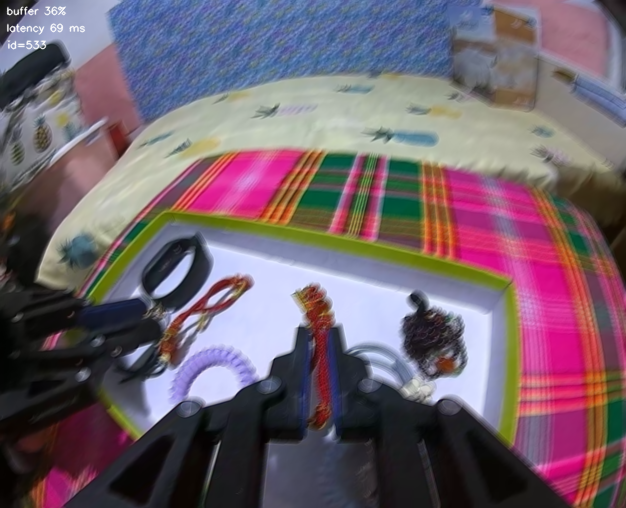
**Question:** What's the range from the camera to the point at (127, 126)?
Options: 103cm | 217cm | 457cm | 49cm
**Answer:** 103cm

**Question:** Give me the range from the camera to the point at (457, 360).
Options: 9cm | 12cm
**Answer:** 12cm

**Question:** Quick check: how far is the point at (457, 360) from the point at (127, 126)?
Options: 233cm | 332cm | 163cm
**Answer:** 163cm

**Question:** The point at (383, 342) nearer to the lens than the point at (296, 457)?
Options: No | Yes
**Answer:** No

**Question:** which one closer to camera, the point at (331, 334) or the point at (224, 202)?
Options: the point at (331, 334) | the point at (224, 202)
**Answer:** the point at (331, 334)

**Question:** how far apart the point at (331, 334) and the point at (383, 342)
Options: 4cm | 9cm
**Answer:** 4cm

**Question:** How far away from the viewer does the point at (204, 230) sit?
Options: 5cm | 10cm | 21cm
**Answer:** 21cm

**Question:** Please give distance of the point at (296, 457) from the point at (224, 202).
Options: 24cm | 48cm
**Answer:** 24cm

